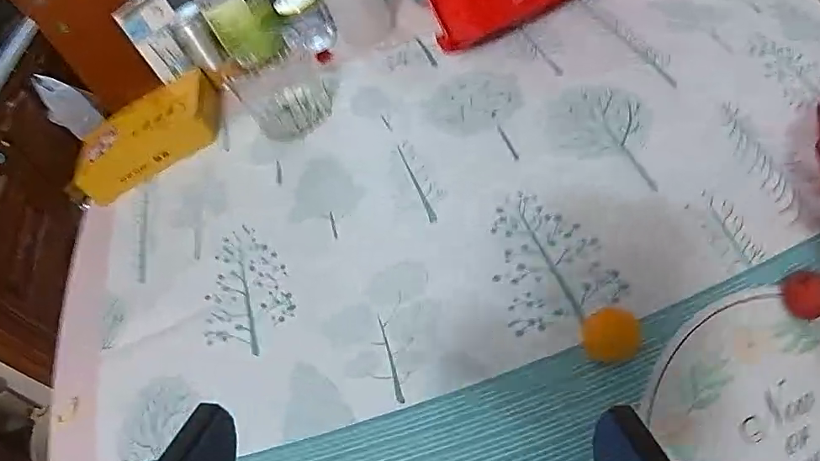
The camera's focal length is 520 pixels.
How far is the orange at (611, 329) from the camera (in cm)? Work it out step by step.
Actual size ≈ 3.3 cm
Edges: (611, 306), (611, 362)
Size in the image = 362 − 306 = 56 px
Depth = focal length × actual size ÷ size in the image = 520 × 3.3 ÷ 56 = 30.6 cm
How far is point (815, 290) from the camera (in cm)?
25.0
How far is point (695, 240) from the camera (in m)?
0.324
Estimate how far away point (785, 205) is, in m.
0.314
